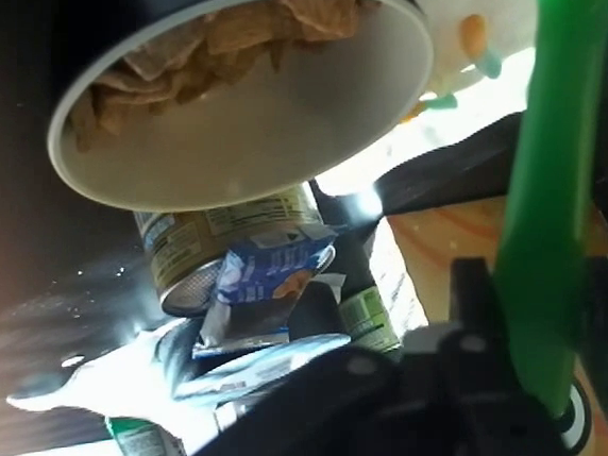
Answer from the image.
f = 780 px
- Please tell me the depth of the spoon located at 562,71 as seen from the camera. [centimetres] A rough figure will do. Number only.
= 15
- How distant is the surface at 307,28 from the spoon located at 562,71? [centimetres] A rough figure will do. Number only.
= 12
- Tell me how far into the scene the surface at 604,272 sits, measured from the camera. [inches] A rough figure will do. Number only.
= 6
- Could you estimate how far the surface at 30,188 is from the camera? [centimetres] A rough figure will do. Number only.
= 36
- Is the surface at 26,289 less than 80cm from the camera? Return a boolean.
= true
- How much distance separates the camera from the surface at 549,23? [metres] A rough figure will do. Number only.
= 0.15
